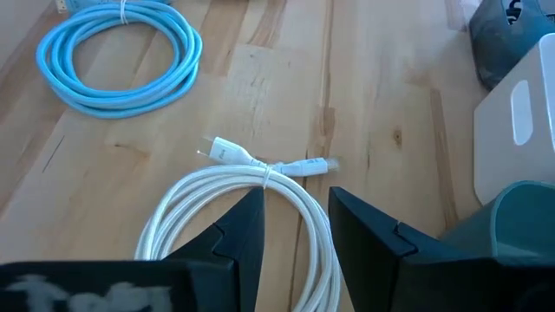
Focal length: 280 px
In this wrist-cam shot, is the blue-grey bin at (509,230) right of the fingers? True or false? true
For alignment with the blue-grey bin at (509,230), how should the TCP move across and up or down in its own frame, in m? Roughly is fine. right: 0.16, down: 0.07
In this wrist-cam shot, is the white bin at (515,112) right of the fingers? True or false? true
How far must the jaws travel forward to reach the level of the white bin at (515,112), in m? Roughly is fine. 0.12
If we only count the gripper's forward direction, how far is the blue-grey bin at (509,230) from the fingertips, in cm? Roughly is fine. 8
